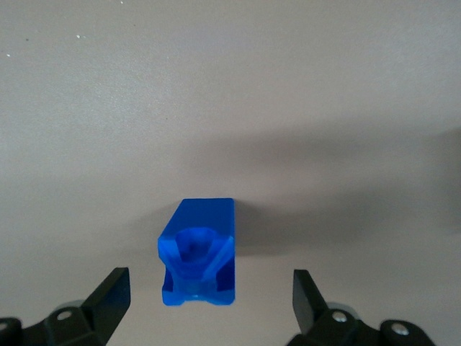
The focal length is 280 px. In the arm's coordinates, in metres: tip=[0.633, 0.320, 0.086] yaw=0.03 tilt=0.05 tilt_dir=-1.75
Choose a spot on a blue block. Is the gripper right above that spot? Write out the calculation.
Blue block: pixel (196, 244)
Spot straight below the gripper: (216, 267)
Error right in the image ≈ -0.014 m
Error up in the image ≈ 0.008 m
Image right, in the arm's axes = (cos(yaw), sin(yaw)) = (cos(0.03), sin(0.03)) = (1.000, 0.030)
Image up, in the arm's axes = (-sin(yaw), cos(yaw)) = (-0.030, 1.000)
Move = error right × image right + error up × image up = -0.014 × (1.000, 0.030) + 0.008 × (-0.030, 1.000) = (-0.014, 0.008) m
Goal = tip + move = (0.633, 0.320) + (-0.014, 0.008) = (0.619, 0.328) m
Length of the move = √((-0.014)² + 0.008²) = 0.016 m
Lined up (within 0.02 m)? 0.016 < 0.02, so yes
